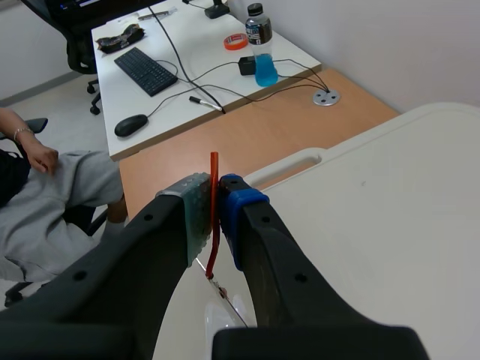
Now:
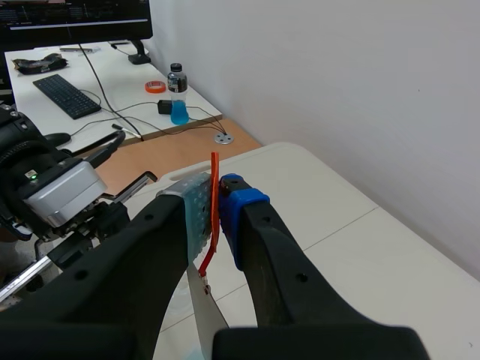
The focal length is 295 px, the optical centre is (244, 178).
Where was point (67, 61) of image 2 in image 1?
[144, 30]
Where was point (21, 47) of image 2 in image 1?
[95, 23]
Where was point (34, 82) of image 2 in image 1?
[115, 61]
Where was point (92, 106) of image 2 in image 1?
[168, 78]
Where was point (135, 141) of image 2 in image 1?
[215, 115]
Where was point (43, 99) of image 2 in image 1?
[123, 78]
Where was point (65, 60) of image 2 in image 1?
[142, 29]
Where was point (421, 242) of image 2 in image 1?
out of view
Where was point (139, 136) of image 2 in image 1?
[220, 107]
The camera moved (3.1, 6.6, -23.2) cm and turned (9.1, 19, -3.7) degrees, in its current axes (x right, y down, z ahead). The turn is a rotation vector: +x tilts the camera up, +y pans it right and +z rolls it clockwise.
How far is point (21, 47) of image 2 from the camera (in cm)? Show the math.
In image 1: (95, 23)
Lens distortion: small
Corrected for the turn = (95, 23) rotated by (-9.1, -19, 3.7) degrees = (-26, 34)
Parallax in x = -26 - 21 = -47 px
Pixels from centre = -26 - 244 = -270 px
Depth = (focal length · move right - pixels from centre · move ahead) / parallax = (295 · 3.1 - (-270) · (-23.2)) / (-47) = (914.5 - 6264) / (-47) = -5349.5 / (-47) = 113.8 cm
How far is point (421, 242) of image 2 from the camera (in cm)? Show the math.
In image 1: out of view, so can't triangulate
Depth ≈ 51.5 cm
